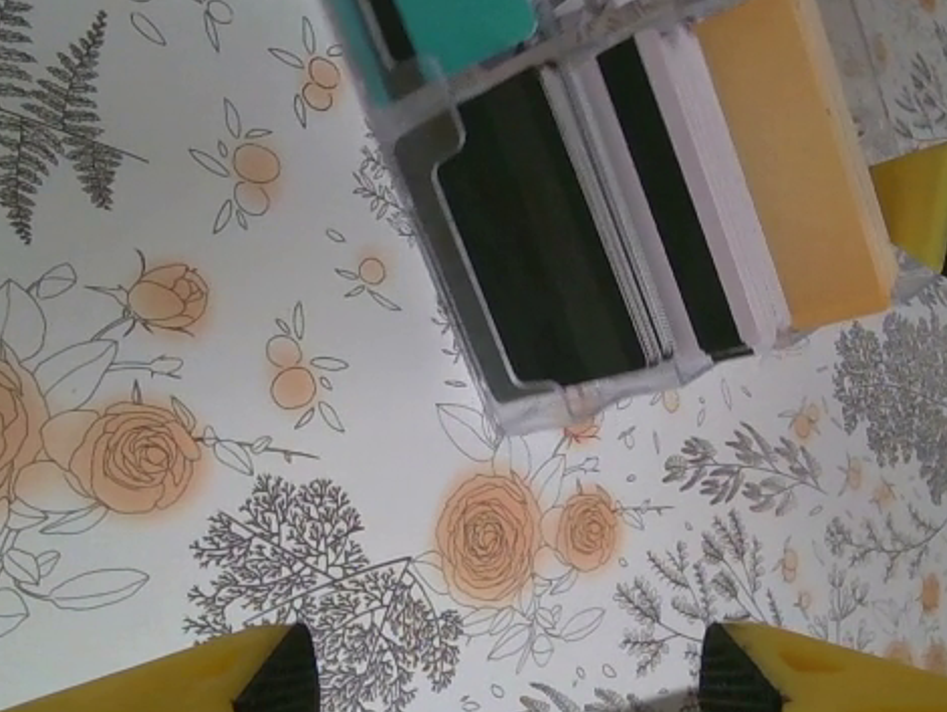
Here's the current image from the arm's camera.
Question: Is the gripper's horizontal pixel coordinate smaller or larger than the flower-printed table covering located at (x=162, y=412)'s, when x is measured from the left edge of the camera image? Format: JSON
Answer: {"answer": "larger"}

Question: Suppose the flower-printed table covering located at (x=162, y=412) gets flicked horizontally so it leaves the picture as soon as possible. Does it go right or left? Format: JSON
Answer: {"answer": "left"}

